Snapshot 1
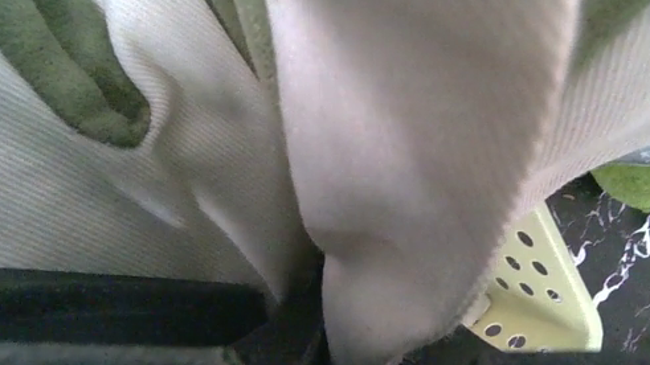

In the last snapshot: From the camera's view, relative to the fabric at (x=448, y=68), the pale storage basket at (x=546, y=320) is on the right.
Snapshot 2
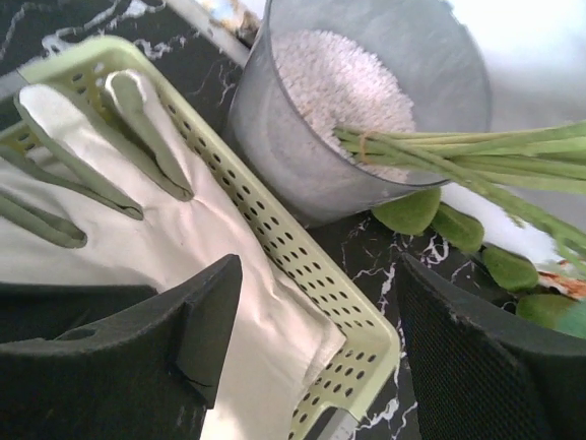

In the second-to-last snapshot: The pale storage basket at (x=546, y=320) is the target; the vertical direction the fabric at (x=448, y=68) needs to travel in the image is down.
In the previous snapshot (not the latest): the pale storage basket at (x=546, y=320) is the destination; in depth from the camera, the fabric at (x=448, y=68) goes farther
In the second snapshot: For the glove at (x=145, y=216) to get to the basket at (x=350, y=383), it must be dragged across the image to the right.
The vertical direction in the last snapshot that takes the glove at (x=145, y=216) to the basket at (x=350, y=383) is down.
